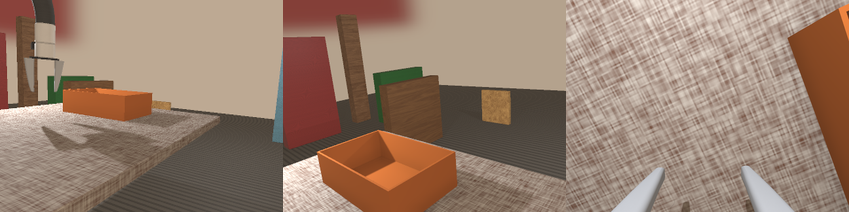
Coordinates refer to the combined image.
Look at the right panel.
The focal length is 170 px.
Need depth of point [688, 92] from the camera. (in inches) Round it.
9 inches.
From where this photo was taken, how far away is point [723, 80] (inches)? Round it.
9 inches.
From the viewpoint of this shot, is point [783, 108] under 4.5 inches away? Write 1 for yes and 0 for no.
0
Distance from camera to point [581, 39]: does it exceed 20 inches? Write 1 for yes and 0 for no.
0
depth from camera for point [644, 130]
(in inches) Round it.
9 inches.
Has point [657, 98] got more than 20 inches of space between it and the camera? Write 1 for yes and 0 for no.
0
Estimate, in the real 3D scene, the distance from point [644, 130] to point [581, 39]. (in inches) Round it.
6 inches.
